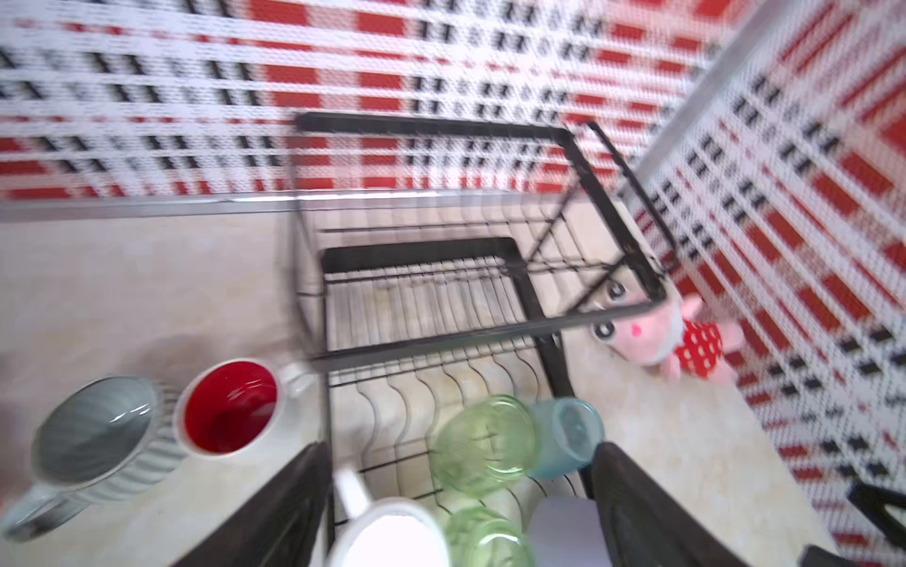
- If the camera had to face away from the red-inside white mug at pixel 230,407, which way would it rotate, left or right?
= right
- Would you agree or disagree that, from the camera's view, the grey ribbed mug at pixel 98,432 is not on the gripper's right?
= agree
